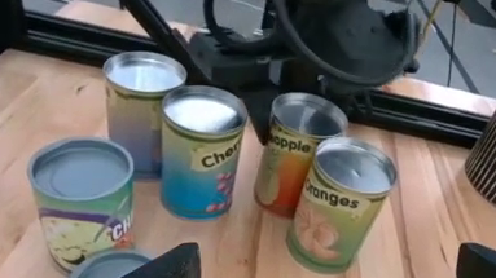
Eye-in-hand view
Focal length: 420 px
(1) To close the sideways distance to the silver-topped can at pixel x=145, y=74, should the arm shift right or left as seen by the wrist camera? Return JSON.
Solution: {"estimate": "left"}
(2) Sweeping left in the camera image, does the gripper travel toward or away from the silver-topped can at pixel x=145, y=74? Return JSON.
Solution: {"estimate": "toward"}
